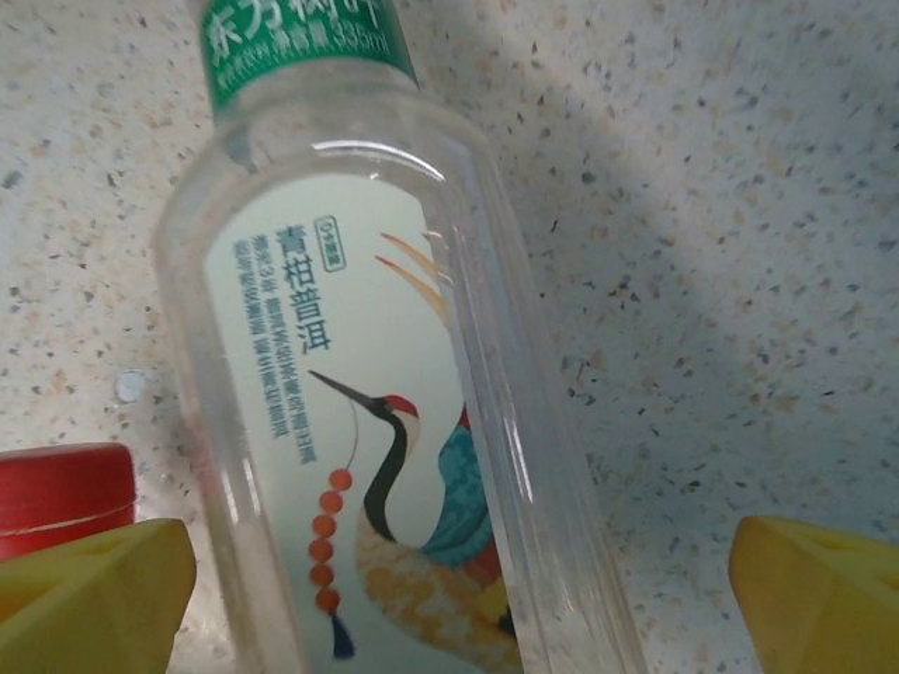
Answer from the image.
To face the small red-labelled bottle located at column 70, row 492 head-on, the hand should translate 0.067 m to the left and 0.008 m up.
